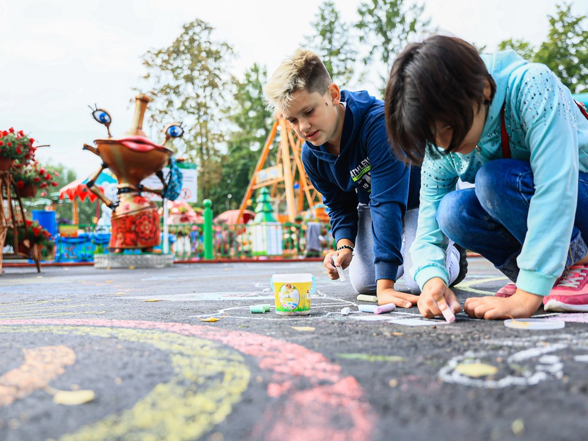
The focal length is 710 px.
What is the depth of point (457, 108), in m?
1.433
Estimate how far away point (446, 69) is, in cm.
142.3
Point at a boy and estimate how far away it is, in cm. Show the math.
Pixel: (354, 177)
Edge pixels: (297, 51), (413, 304)
Size in the image = √((413 - 297)² + (304 - 51)²) = 278 px
True size ≈ 79.7 cm
Depth = focal length × true size / size in the image = 710 × 79.7 / 278 = 203.6 cm
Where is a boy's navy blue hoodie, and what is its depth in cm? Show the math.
Pixel: (366, 180)
Edge pixels: (344, 90), (390, 279)
Size in the image = √((390 - 344)² + (279 - 90)²) = 195 px
True size ≈ 56.2 cm
Depth = focal length × true size / size in the image = 710 × 56.2 / 195 = 204.6 cm
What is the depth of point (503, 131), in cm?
157.0
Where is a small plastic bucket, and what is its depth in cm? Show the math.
Pixel: (293, 293)
Edge pixels: (286, 315), (299, 273)
Size in the image = √((299 - 286)² + (315 - 273)²) = 44 px
True size ≈ 10.8 cm
Depth = focal length × true size / size in the image = 710 × 10.8 / 44 = 174.3 cm
